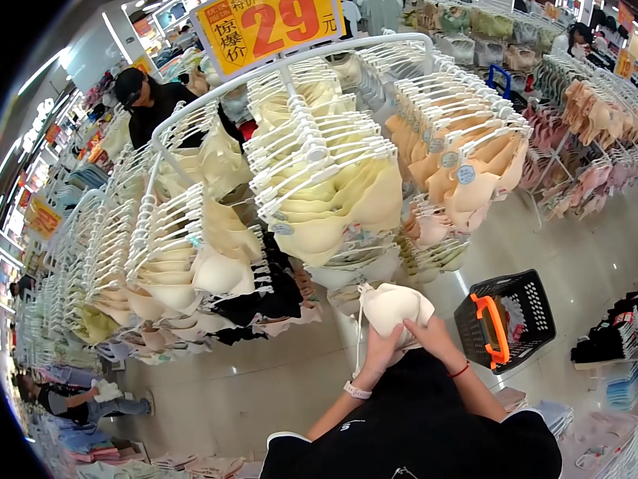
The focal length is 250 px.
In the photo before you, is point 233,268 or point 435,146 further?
point 233,268

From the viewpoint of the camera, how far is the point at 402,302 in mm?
455

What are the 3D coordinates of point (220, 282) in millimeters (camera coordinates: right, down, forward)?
(-240, 98, 560)

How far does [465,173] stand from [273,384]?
1586 mm

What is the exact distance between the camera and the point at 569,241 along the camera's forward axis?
4.328ft

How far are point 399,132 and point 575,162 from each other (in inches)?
62.40

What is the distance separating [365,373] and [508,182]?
546mm

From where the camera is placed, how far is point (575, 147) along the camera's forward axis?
83.7cm

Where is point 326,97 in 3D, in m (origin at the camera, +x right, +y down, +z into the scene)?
(0.007, -0.446, 0.683)

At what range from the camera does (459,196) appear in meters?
0.453

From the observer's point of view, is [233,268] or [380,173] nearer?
[380,173]

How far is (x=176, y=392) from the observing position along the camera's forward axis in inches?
55.28

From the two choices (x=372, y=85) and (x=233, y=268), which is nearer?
(x=233, y=268)

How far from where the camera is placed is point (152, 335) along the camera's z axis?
0.887m

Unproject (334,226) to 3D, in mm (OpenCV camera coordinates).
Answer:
(32, -28, 515)

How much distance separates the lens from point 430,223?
0.769 m

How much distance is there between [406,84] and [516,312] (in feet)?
4.231

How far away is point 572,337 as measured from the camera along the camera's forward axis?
90.5 centimetres

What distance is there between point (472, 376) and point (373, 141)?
0.484 meters

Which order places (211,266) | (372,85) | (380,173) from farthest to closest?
(372,85) > (211,266) > (380,173)

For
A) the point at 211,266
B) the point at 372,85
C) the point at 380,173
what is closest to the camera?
the point at 380,173

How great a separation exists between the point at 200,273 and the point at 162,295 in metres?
0.193

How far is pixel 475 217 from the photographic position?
29.09 inches
